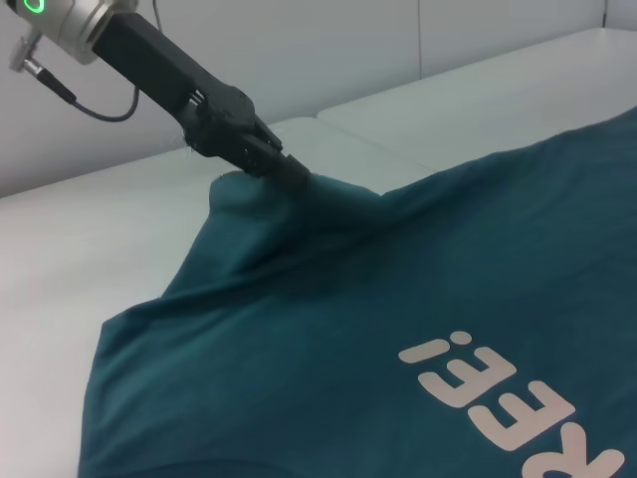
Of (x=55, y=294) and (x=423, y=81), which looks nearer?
(x=55, y=294)

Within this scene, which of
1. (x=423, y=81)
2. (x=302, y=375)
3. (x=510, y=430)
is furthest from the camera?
(x=423, y=81)

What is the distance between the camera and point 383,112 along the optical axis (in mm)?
835

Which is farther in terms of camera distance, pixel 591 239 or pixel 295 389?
pixel 591 239

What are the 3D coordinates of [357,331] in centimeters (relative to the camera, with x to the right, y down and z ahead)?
(2.3, 6.3, 41.8)

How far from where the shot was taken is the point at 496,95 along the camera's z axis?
32.83 inches

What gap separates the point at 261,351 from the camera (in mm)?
413

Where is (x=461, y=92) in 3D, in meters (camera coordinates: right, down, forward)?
(0.196, -0.213, 0.867)

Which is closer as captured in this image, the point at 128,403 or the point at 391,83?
the point at 128,403

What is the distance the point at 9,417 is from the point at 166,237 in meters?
0.234

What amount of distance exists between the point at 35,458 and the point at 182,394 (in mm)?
91

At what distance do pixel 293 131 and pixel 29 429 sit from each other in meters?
0.525

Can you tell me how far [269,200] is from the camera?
0.500m

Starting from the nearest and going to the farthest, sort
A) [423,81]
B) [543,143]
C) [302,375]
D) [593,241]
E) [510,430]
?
[510,430] → [302,375] → [593,241] → [543,143] → [423,81]

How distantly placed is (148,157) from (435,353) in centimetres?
53.8

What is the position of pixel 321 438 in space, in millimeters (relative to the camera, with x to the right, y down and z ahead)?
(-1, 111, 340)

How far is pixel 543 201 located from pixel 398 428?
291mm

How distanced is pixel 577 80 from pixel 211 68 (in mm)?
500

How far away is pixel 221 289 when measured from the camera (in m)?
0.478

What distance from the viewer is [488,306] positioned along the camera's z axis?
42.4cm

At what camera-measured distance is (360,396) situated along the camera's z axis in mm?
364

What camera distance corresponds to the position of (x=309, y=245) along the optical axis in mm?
515

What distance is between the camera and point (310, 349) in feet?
1.338
